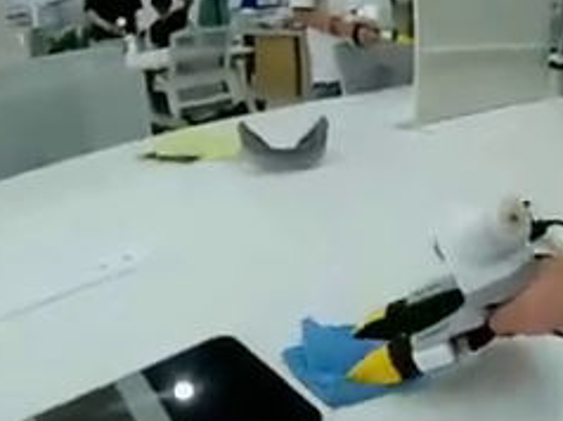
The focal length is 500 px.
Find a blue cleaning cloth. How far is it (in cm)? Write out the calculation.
Pixel: (332, 351)
Edges: (313, 393), (365, 341)
Apparent size = sqrt((365 - 313)^2 + (393 - 341)^2) = 74 px
Real size: about 6.7 cm
Depth = focal length * real size / apparent size = 500 * 6.7 / 74 = 45.3 cm
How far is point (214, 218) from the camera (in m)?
0.765
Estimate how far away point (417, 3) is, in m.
1.026
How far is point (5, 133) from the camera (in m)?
1.056
